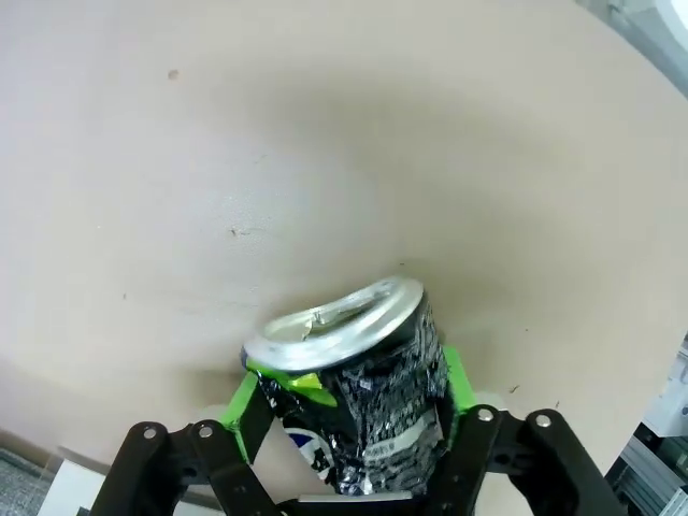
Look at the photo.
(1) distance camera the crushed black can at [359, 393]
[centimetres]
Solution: ~10.9 cm
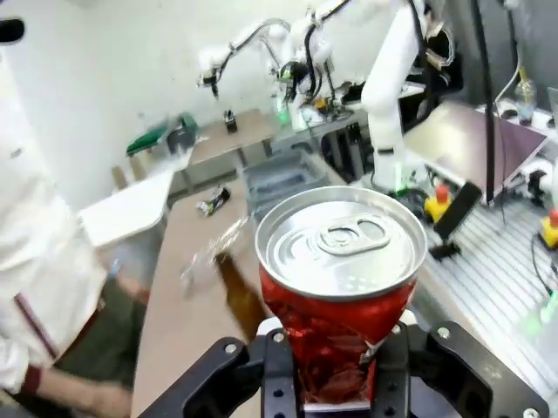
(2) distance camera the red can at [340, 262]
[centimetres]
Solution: ~8.7 cm
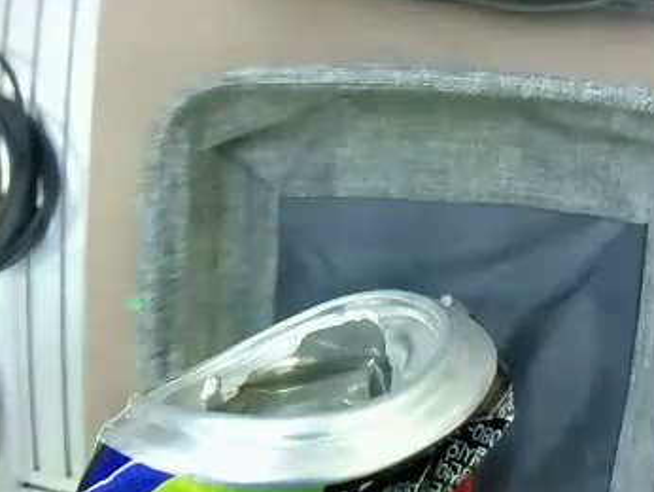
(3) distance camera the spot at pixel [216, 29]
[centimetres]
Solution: ~30.7 cm
